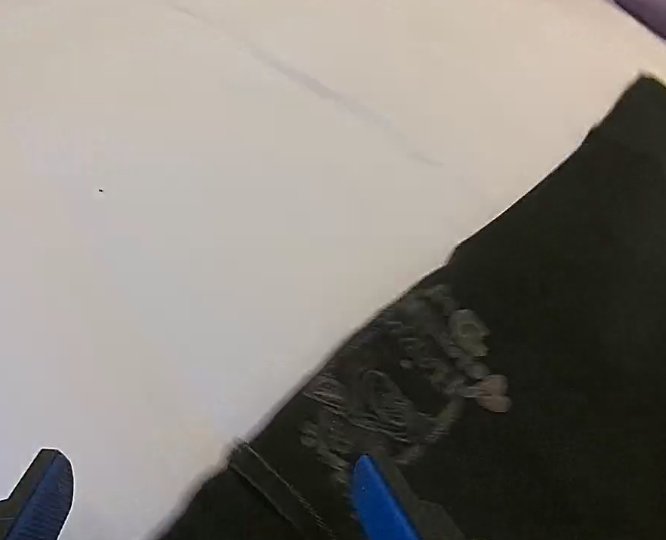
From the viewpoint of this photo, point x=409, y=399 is 7.2 in away.
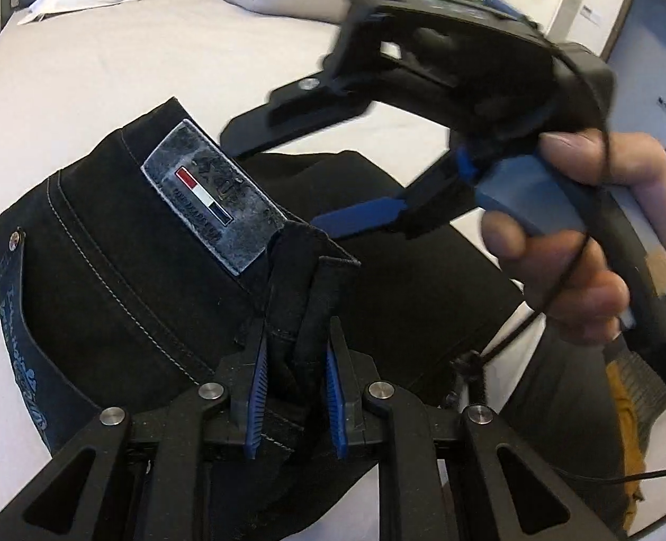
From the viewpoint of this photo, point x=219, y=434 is 2.8 in away.
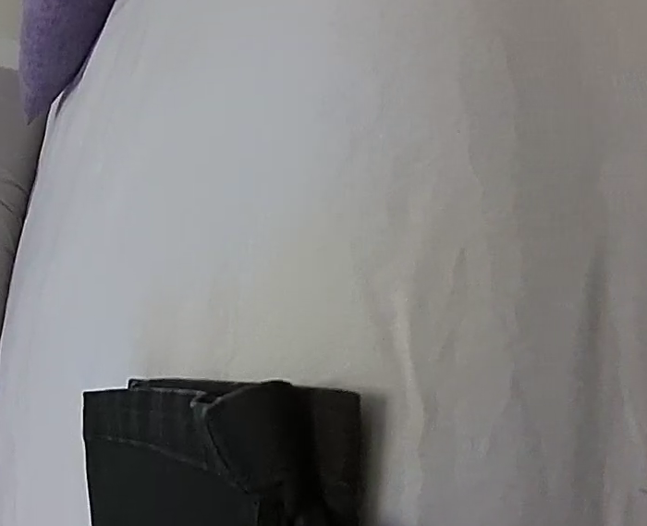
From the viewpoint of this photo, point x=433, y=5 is 6.6 in away.
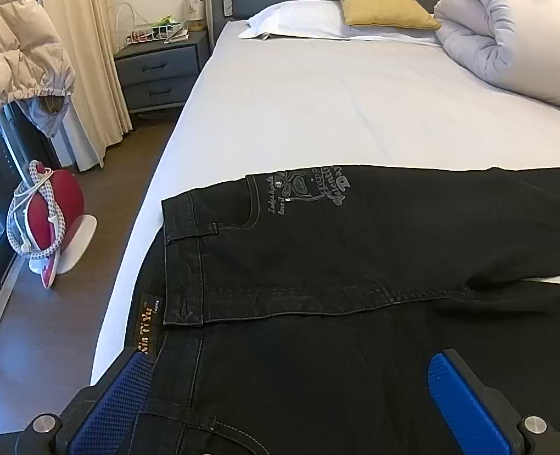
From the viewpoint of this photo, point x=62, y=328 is 33.8 in away.
